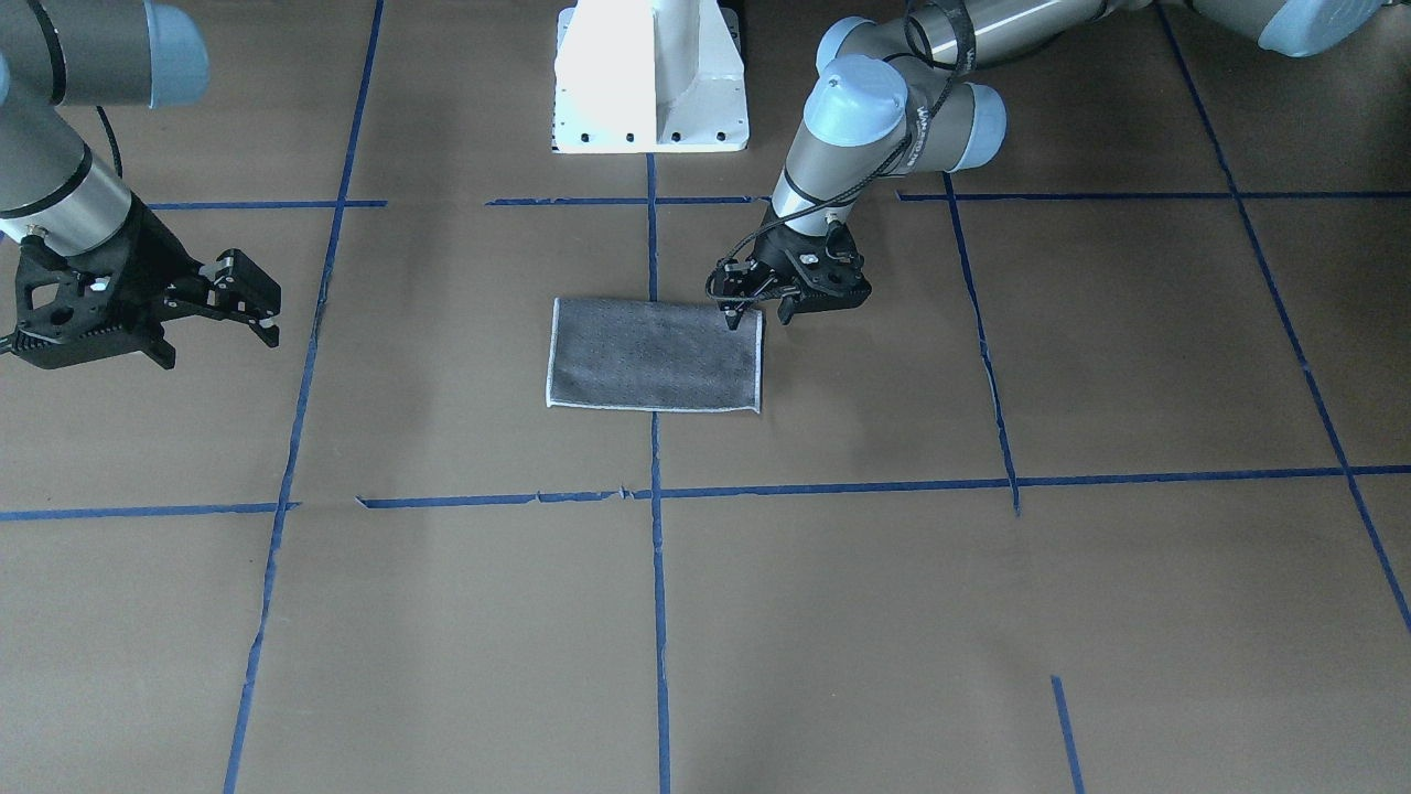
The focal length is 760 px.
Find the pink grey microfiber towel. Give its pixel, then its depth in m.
(604, 353), 0.896 m
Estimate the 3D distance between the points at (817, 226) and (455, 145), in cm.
56.3
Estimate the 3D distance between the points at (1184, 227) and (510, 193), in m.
0.89
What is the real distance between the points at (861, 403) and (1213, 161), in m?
0.66
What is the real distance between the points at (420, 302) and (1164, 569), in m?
0.90
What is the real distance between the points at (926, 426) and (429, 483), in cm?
56.1
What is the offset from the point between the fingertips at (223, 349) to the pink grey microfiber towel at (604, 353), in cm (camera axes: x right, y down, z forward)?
30.8, -1.1, 22.1
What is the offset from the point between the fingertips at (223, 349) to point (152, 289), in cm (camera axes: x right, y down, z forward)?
2.0, -3.6, -11.3
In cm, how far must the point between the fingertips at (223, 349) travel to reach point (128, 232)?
16.3
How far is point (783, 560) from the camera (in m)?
0.81
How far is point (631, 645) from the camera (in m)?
0.77
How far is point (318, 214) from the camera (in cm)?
96.7
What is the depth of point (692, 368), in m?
0.89
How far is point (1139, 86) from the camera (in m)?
1.12
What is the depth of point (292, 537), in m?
0.80
